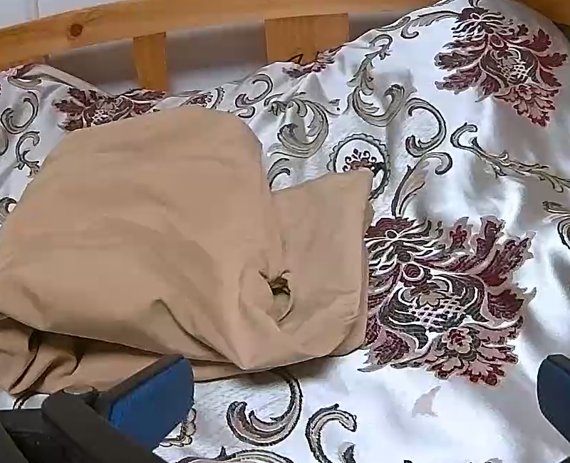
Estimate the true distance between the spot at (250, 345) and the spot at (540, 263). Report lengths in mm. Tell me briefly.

Just about 192 mm.

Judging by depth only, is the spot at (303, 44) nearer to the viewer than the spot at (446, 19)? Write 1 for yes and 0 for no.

0

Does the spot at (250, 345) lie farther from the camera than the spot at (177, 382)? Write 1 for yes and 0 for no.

1

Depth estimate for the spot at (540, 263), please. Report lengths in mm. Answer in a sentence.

The spot at (540, 263) sits about 317 mm away.

